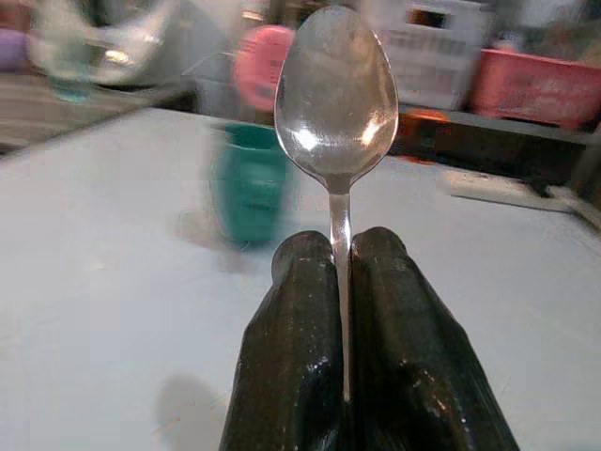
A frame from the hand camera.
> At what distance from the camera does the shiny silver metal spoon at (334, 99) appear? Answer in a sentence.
Along the camera's viewing axis, the shiny silver metal spoon at (334, 99) is 4.9 inches out.
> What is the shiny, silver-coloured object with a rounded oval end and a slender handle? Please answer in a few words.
A metal spoon
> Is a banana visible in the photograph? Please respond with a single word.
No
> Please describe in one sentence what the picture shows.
A black two-fingered gripper holds a shiny metal spoon upright above a pale surface, with a green container and a blurred, cluttered background behind it.
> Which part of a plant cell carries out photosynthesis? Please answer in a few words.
The chloroplast
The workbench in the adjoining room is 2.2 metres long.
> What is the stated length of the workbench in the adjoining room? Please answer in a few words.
2.2 metres
